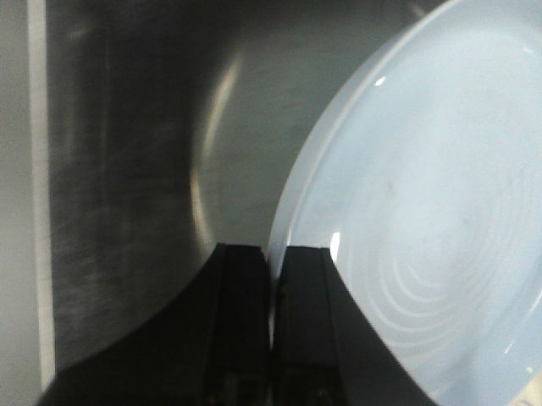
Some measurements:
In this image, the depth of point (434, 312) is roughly 0.164 m.
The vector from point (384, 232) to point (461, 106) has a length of 0.051 m.
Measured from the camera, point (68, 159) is 0.153 m away.
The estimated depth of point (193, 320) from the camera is 0.077 m.
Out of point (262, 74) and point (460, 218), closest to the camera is point (460, 218).
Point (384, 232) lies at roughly 0.147 m from the camera.
